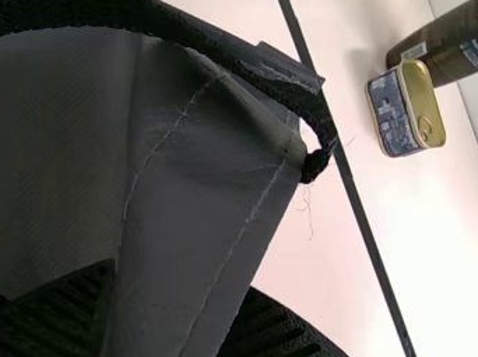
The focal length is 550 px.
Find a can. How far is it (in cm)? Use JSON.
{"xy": [407, 119], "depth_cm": 59.6}
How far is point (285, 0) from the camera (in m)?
0.574
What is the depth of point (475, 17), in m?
0.570
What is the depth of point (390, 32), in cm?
68.3
